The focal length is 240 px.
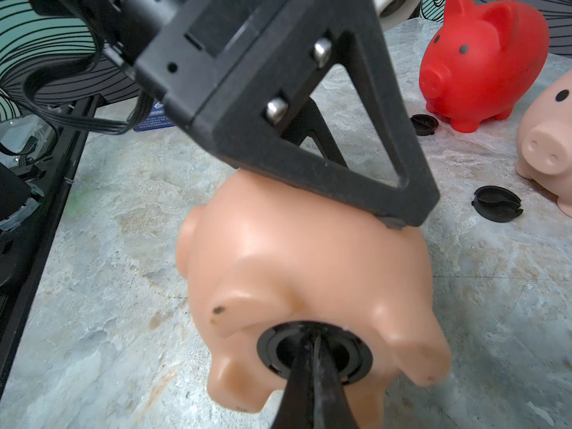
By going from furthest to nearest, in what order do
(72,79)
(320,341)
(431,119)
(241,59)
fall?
(72,79)
(431,119)
(320,341)
(241,59)

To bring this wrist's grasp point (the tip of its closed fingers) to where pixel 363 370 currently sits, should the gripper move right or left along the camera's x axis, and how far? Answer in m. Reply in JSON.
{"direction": "right", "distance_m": 0.019}

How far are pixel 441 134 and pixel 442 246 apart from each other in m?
0.147

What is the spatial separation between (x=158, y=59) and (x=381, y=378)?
0.125 meters

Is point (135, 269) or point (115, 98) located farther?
point (115, 98)

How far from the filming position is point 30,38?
0.436m

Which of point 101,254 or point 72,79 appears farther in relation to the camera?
point 72,79

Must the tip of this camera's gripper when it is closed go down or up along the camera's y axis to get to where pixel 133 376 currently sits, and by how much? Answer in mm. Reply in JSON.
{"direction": "down", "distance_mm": 47}

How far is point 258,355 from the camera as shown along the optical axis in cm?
9.4

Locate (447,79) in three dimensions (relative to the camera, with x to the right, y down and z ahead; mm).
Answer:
(159, -124, 220)

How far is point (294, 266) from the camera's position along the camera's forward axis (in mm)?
79

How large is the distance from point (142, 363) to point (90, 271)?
105mm

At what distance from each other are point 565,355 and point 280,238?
186 millimetres

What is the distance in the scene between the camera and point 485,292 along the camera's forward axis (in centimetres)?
15.5

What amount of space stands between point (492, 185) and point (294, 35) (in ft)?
0.792

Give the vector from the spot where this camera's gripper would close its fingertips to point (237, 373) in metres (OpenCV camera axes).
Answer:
(-0.029, 0.009, 0.003)

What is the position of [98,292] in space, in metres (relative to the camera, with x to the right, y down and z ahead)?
(-0.151, 0.059, 0.213)

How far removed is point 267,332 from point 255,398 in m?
0.039

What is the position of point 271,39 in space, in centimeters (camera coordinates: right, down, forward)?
(-0.4, -4.3, 6.4)

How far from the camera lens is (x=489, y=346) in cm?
13.6

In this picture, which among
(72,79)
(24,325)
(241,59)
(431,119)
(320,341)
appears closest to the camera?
(241,59)

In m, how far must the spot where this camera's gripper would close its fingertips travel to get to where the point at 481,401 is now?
0.111

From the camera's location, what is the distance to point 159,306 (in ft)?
0.638

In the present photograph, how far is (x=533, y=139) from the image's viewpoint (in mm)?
162

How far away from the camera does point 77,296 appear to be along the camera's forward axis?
215 mm

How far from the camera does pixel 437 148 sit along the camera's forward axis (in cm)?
24.9

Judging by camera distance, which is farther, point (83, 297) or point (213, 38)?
point (83, 297)
